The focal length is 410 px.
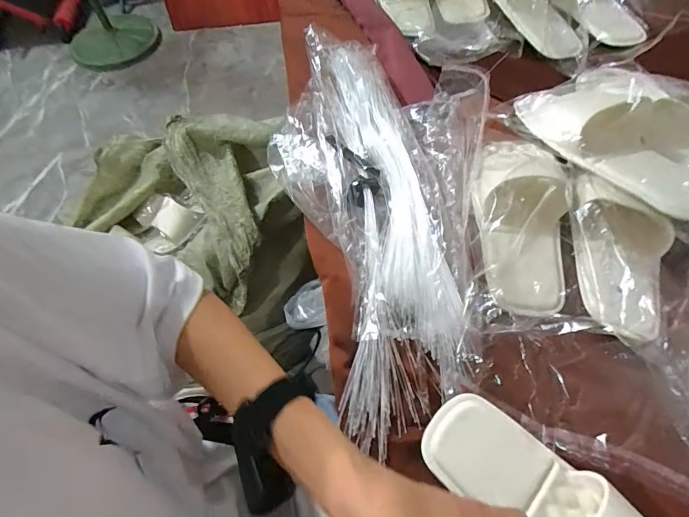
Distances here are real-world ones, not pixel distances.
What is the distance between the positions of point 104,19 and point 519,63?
2.497m

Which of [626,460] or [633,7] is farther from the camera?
[633,7]

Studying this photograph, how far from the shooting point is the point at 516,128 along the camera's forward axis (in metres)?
0.509

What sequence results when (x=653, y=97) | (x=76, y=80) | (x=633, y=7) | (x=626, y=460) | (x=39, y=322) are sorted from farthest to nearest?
(x=76, y=80)
(x=633, y=7)
(x=653, y=97)
(x=626, y=460)
(x=39, y=322)

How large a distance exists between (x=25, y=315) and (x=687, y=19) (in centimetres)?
83.2

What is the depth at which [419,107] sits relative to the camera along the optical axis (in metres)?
0.546

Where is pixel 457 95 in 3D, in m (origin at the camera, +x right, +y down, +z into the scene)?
(0.136, -0.197, 0.489)

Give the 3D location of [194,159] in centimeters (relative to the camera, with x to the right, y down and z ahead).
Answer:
(-34.5, -22.6, 93.0)

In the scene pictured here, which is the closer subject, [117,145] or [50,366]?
[50,366]

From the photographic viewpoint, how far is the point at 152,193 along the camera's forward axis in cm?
98.2

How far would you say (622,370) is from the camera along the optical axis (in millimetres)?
365

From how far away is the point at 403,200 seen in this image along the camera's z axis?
18.81 inches

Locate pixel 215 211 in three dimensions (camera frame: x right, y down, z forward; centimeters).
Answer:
(-28.5, -10.4, 89.7)

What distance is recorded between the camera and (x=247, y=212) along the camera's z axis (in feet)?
2.765

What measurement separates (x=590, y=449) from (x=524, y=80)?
55.4 centimetres

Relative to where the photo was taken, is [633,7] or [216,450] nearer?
[216,450]

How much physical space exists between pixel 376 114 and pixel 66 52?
2378 millimetres

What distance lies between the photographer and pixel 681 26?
58.3cm

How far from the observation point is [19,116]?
6.190ft

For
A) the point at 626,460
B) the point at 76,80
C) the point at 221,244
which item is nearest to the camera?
the point at 626,460

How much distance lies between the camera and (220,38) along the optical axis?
2077 mm

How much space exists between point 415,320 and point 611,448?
0.183 metres

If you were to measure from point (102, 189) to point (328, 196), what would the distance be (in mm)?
812
